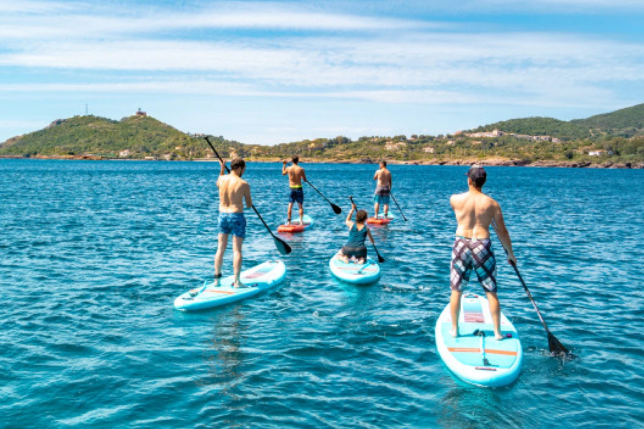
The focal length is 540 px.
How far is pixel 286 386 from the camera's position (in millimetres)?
8817

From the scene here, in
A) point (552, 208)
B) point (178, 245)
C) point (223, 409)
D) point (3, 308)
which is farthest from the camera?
point (552, 208)

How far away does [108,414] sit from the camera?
7.80 m

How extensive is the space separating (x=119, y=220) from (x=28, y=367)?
2296 cm

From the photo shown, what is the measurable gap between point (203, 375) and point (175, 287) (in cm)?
606

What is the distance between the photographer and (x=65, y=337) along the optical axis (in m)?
10.9

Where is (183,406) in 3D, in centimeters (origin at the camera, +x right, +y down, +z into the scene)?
(-203, 282, 806)

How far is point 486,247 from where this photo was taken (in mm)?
8933

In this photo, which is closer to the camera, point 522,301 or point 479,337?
point 479,337

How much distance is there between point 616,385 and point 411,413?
3824 mm

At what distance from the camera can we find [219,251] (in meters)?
13.6

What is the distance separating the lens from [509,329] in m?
10.4

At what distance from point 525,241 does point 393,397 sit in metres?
18.5

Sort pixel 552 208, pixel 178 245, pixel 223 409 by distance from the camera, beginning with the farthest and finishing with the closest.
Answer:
1. pixel 552 208
2. pixel 178 245
3. pixel 223 409

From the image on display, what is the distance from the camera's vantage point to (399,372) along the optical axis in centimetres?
934

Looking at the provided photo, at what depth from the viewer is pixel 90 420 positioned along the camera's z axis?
24.9 feet

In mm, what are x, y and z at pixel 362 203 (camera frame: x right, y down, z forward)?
(3598, -952, 48131)

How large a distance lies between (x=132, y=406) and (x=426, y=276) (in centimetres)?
1054

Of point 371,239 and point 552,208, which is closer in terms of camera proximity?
point 371,239

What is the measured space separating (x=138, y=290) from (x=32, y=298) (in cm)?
249

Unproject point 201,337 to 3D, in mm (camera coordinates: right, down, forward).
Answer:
(-2401, 2458, 10924)

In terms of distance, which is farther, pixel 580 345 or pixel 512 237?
pixel 512 237

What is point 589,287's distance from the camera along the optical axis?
51.6 ft
